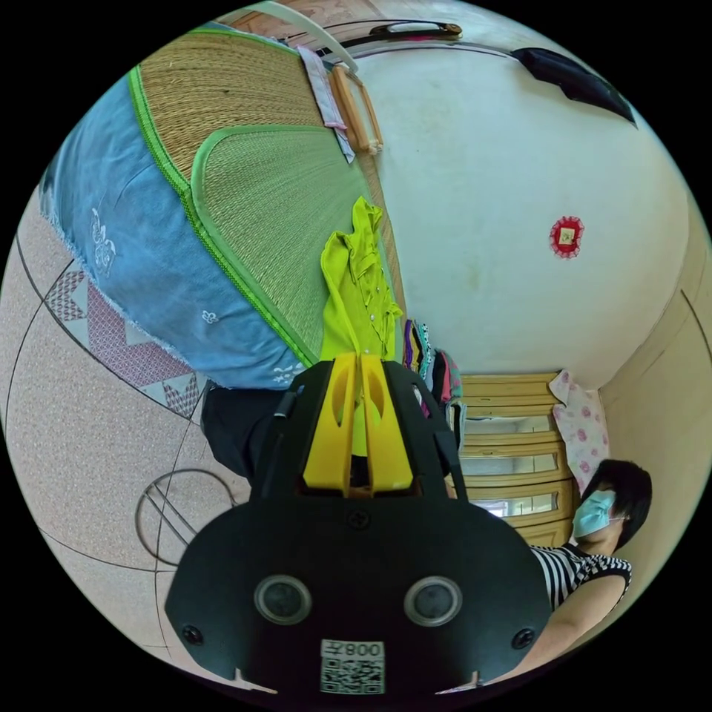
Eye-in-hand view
Operator: Depth reading at the surface at x=481, y=211, in millimetres?
Robot: 898
Operator: Tell me the distance between the camera and the surface at x=494, y=373. I need it in millimetres.
Robot: 2095
Operator: Which lies at a shorter distance from the camera: the surface at x=254, y=363 or the surface at x=526, y=436?
Robot: surface at x=254, y=363
Operator: For the surface at x=423, y=345 and the surface at x=489, y=215, which is farther from the camera?
Robot: surface at x=423, y=345
Operator: Can you measure the surface at x=526, y=436 to the surface at x=423, y=345, in millimetres?
Robot: 1524
Operator: Guess how far the surface at x=456, y=223 is from the lens. I need it in millimetres.
Robot: 1011
Operator: How far off is the surface at x=489, y=215 from the surface at x=494, y=373, in millimetres?
Robot: 1736
Operator: Find the real distance, not the image one, between the surface at x=456, y=223 and the surface at x=481, y=211. I need it in millimetres.
Robot: 176
